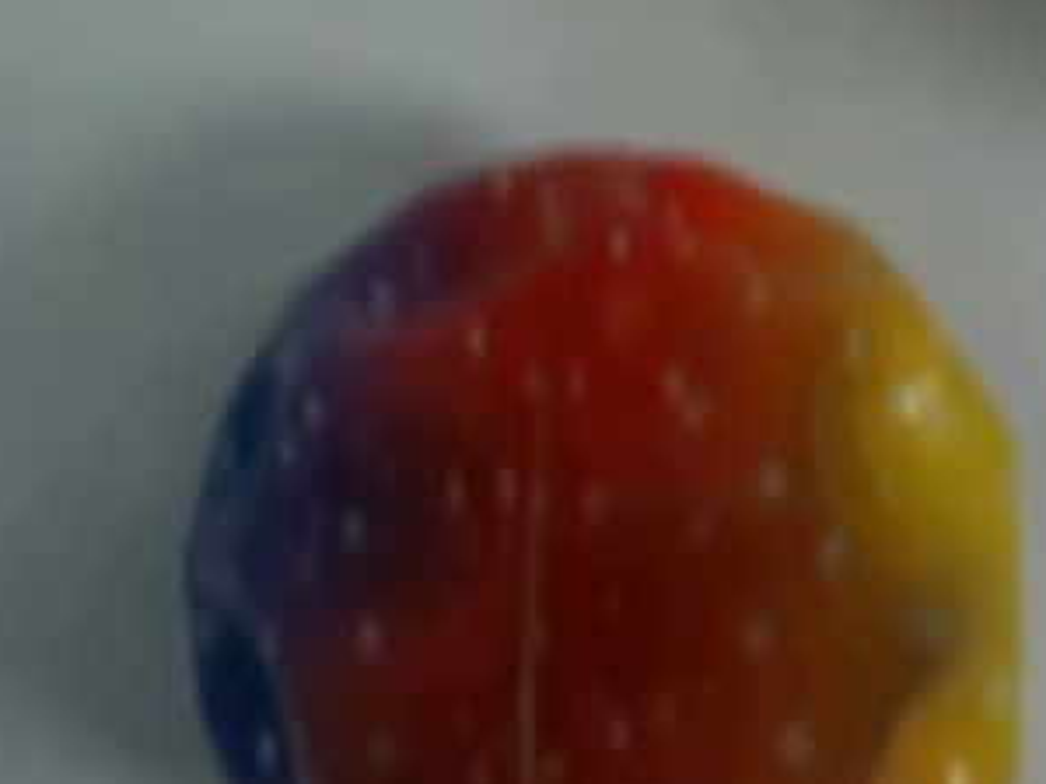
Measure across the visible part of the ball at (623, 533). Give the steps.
True size: about 5.9 cm
Endpoints: (190, 533), (1019, 533)
Size in pixels = 1019 - 190 = 829 px
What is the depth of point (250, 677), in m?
0.149
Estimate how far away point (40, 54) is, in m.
0.195
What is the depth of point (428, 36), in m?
0.200
